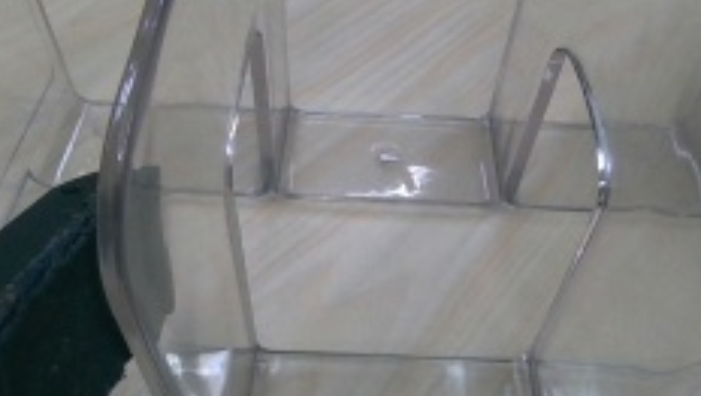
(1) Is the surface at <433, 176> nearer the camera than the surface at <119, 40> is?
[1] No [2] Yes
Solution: 2
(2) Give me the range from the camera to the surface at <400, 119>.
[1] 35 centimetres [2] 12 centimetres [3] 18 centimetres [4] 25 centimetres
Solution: 4
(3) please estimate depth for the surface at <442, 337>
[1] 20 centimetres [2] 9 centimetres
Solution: 1
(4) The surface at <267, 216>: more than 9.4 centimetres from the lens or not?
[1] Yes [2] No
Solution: 1
